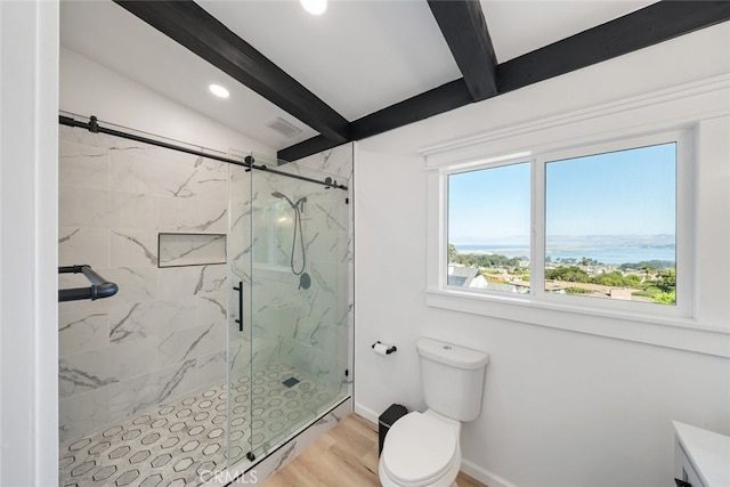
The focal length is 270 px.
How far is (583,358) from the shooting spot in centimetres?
128

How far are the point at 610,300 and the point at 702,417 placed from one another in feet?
1.64

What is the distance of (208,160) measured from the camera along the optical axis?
2.41 meters

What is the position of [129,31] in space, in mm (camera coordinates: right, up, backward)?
(-1350, 1216, -1528)

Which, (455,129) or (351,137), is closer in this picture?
(455,129)

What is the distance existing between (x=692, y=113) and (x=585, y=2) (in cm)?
63

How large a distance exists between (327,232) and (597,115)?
1758mm

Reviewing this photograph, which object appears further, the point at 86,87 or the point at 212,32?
the point at 86,87

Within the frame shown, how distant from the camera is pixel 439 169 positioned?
1.72 meters

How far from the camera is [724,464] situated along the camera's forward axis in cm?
84

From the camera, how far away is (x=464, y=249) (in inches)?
69.3

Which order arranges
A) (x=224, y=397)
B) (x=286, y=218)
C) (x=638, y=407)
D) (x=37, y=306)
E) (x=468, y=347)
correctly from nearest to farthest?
(x=37, y=306) < (x=638, y=407) < (x=468, y=347) < (x=286, y=218) < (x=224, y=397)

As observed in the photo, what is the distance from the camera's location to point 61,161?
5.60 feet

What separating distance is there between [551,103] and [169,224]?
275cm

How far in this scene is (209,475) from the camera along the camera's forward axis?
154 cm

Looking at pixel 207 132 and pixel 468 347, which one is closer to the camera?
pixel 468 347

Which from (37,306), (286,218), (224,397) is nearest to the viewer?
(37,306)

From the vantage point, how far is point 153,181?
2.09 m

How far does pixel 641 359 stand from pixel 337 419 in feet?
6.12

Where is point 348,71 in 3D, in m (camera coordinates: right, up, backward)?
(-0.10, 1.05, -1.63)

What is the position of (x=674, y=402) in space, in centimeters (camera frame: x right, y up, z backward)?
(128, -66, -110)

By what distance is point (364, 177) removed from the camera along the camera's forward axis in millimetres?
2121

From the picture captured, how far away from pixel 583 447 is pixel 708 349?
68cm
